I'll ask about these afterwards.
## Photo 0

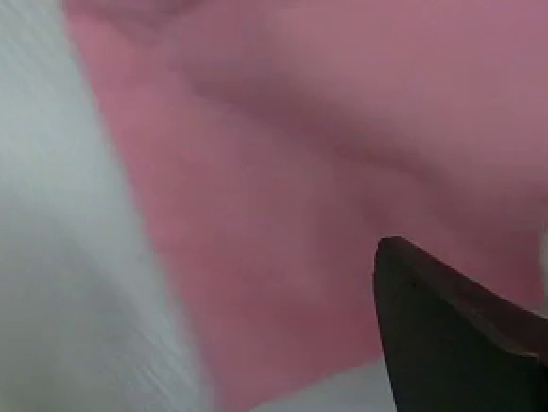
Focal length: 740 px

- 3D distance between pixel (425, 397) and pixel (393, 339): 0.8 inches
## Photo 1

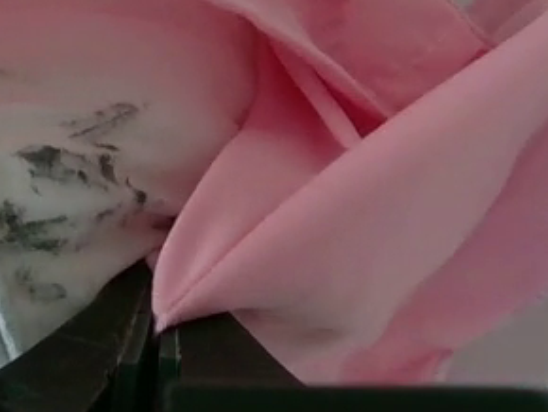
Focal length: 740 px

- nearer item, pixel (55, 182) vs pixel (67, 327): Pixel (67, 327)
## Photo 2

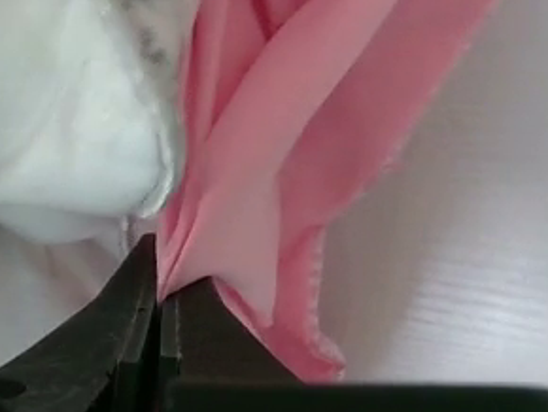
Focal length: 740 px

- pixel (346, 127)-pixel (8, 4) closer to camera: Pixel (8, 4)
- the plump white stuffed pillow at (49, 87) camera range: 5.9 inches
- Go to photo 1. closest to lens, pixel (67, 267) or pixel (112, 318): Pixel (112, 318)
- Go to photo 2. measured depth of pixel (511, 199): 10.8 inches
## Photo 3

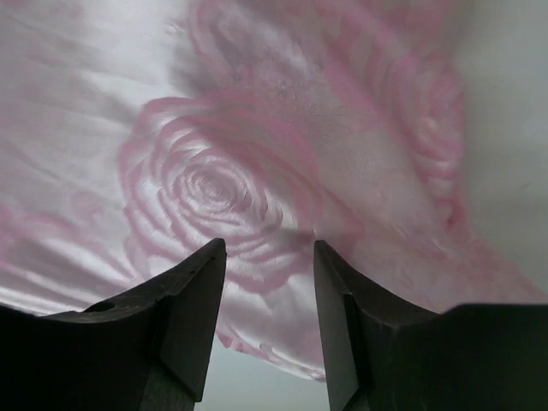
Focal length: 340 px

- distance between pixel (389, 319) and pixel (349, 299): 0.6 inches
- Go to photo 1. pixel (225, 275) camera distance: 4.4 inches
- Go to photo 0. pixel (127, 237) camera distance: 8.8 inches
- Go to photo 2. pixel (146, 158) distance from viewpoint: 5.8 inches
